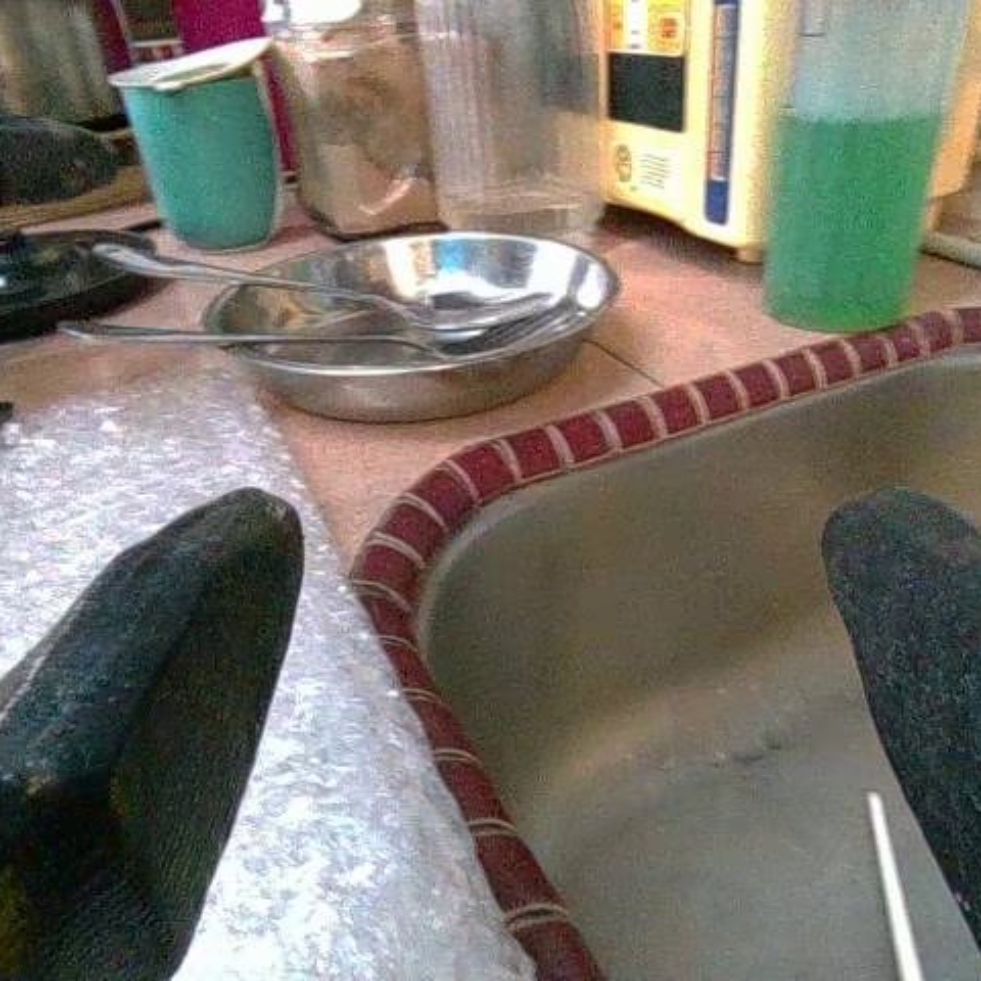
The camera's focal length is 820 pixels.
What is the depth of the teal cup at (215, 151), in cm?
48.1
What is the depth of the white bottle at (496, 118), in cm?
43.2
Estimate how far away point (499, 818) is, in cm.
14.3
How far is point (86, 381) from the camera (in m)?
0.345
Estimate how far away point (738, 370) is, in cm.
31.0
